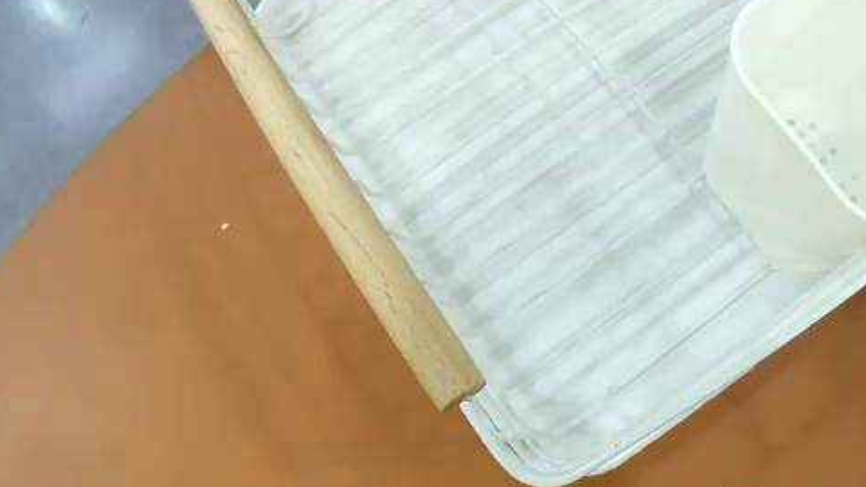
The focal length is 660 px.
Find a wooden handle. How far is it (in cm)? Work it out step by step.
Pixel: (316, 189)
Edge pixels: (280, 163), (322, 136)
Span in pixels = sqrt((322 - 280)^2 + (163 - 136)^2) = 50 px
Real span: about 1.4 cm
Distance = focal length * real span / span in pixels = 660 * 1.4 / 50 = 18.5 cm
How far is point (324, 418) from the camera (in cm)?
31.0
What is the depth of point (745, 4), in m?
0.305
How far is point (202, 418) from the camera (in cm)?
31.7
